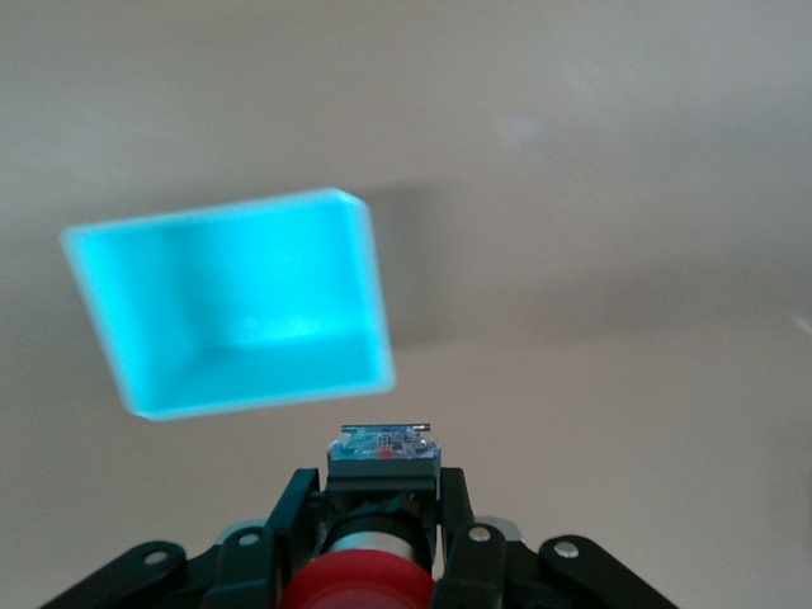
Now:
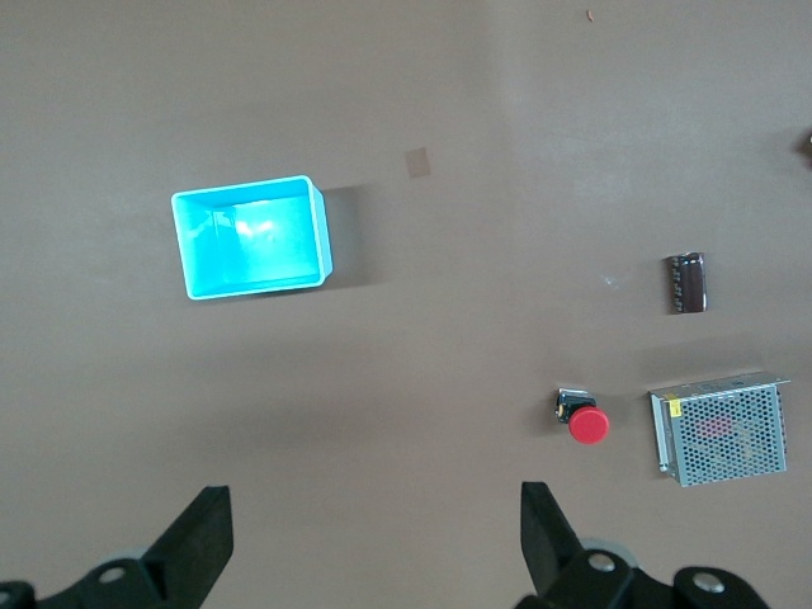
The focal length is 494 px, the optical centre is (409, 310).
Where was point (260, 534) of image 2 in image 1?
out of view
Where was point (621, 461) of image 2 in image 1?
[774, 551]
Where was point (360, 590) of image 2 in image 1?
out of view
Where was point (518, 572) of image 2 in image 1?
out of view
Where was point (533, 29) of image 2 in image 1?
out of view
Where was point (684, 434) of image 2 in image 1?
out of view
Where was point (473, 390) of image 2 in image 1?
[585, 480]
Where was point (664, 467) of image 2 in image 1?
out of view
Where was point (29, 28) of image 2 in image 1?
out of view
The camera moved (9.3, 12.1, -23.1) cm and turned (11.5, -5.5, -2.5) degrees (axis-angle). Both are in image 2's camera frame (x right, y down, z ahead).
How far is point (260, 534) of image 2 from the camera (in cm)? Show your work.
Same point in image 1: out of view, so can't triangulate
Estimated depth ≈ 60.9 cm
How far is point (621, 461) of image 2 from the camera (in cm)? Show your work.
Same point in image 1: (774, 551)
Lens distortion: small
Corrected for the turn = (774, 551) rotated by (-11.5, 5.5, 2.5) degrees = (899, 741)
Parallax in y = 741 − 461 = 280 px
Pixels from centre = 741 − 310 = 431 px
Depth = (focal length × move down − pixels from centre × move ahead) / parallax = (494 × 12.1 − 431 × (-23.1)) / 280 = (5977.4 − (-9956.1)) / 280 = 15933.5 / 280 = 56.9 cm
